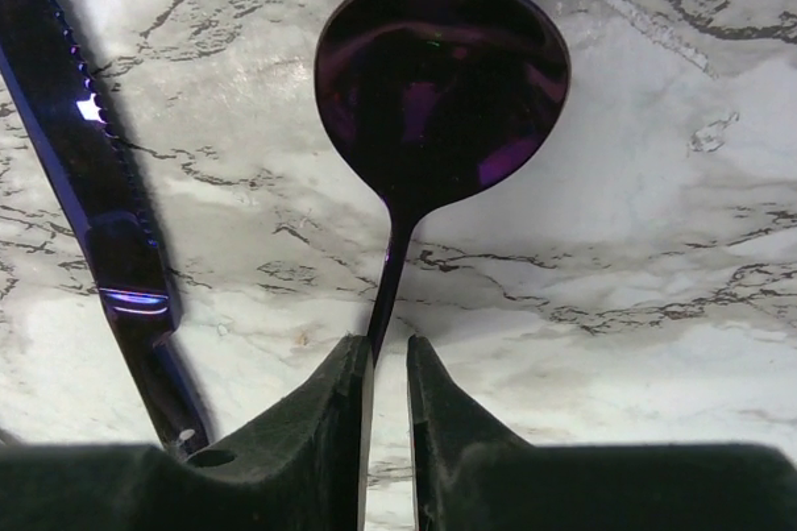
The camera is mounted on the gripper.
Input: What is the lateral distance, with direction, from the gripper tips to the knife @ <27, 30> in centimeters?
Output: Left 6.1cm
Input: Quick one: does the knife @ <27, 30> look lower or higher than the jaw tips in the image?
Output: Higher
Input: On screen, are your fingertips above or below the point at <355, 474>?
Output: Above
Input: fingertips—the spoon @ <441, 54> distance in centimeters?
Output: Roughly 7.8cm
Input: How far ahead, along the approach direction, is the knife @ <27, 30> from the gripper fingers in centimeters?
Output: Roughly 1.4cm
